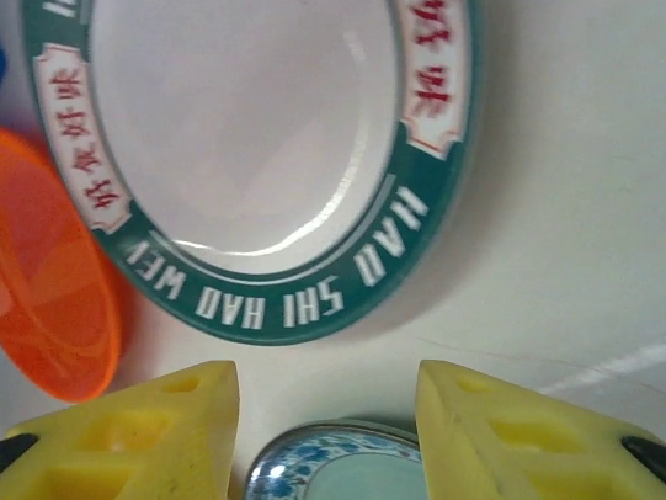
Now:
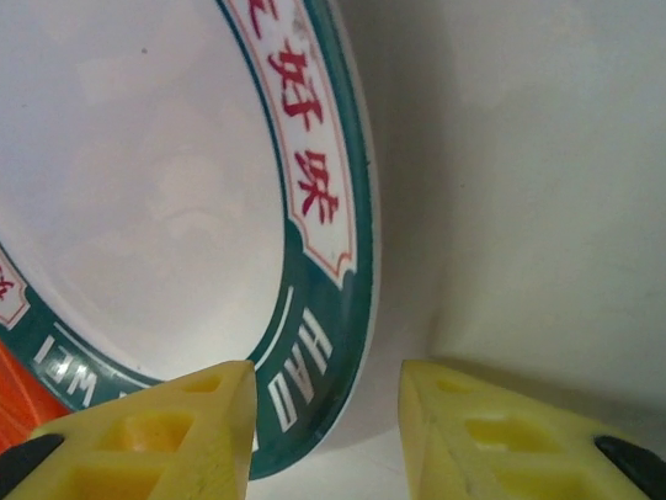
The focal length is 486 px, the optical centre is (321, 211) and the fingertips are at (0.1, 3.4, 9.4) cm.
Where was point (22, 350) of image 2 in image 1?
[117, 252]
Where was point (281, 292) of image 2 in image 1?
[379, 182]
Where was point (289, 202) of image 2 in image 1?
[402, 108]
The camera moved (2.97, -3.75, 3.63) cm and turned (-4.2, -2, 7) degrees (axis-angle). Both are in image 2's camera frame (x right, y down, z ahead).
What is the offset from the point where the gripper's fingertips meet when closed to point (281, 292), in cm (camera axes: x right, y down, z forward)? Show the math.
In image 1: (379, 182)
Lens distortion: small
Corrected for the turn = (379, 182) rotated by (4.2, 2, -7) degrees = (391, 138)
Parallax in y = 138 - 292 = -154 px
Pixels from centre = 138 - 211 = -73 px
Depth = (focal length * move down - pixels from centre * move ahead) / parallax = (486 * (-3.75) - (-73) * 3.63) / (-154) = (-1822.5 - (-264.99)) / (-154) = -1557.51 / (-154) = 10.1 cm
Right of the camera = (x - centre x) * depth / focal length = (281 - 321) * 10.1 / 486 = -0.8 cm
Down from the camera = (y - centre y) * depth / focal length = (292 - 211) * 10.1 / 486 = 1.7 cm
From the fingertips = (right, down, depth) - fingertips = (-0.8, 1.7, 10.1) - (0.1, 3.4, 9.4) = (-0.9, -1.7, 0.7) cm
Would the fingertips close on that exact spot? maybe
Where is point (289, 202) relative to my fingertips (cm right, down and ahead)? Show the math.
In image 1: (402, 108)
Lens distortion: small
Corrected for the turn = (402, 108) rotated by (4.2, 2, -7) degrees = (406, 59)
Parallax in y = 59 - 202 = -143 px
Pixels from centre = 59 - 211 = -152 px
Depth = (focal length * move down - pixels from centre * move ahead) / parallax = (486 * (-3.75) - (-152) * 3.63) / (-143) = (-1822.5 - (-551.76)) / (-143) = -1270.74 / (-143) = 8.9 cm
Right of the camera = (x - centre x) * depth / focal length = (289 - 321) * 8.9 / 486 = -0.6 cm
Down from the camera = (y - centre y) * depth / focal length = (202 - 211) * 8.9 / 486 = -0.2 cm
From the fingertips = (right, down, depth) - fingertips = (-0.6, -0.2, 8.9) - (0.1, 3.4, 9.4) = (-0.7, -3.6, -0.5) cm
Would the fingertips close on that exact spot? no
